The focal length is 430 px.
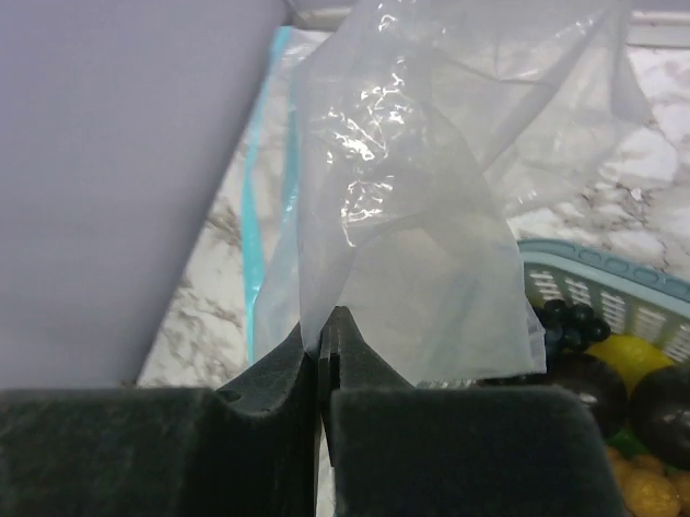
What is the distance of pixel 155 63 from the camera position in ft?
2.09

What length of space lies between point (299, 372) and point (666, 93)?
1.569 feet

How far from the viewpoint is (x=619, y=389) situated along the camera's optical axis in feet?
0.97

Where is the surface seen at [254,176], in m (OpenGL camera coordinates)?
(-0.150, 0.135, -0.710)

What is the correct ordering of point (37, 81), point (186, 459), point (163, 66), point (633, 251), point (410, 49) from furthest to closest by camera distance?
point (163, 66) > point (37, 81) > point (633, 251) > point (410, 49) > point (186, 459)

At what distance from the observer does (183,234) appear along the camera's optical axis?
77.6 centimetres

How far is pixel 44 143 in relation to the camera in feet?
1.89

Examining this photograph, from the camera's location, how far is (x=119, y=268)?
71.4cm

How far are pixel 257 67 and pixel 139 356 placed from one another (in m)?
0.57

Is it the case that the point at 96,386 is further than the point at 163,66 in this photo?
Yes

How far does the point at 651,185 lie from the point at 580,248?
0.674 feet

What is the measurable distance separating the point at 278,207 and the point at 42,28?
368mm

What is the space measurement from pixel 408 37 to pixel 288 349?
127mm

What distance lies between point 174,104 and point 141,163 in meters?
0.11

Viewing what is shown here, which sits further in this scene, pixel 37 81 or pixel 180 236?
pixel 180 236

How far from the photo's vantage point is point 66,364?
70.7 centimetres

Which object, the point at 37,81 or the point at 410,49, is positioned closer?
the point at 410,49

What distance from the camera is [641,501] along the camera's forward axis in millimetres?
235

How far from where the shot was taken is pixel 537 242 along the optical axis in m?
0.27

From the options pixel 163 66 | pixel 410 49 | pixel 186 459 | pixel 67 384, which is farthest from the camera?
pixel 67 384

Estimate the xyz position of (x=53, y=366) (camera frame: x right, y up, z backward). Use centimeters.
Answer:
(-47.5, -17.6, -69.3)

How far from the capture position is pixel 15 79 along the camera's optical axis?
0.53 m

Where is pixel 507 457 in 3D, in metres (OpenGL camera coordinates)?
(0.012, -0.015, -0.031)
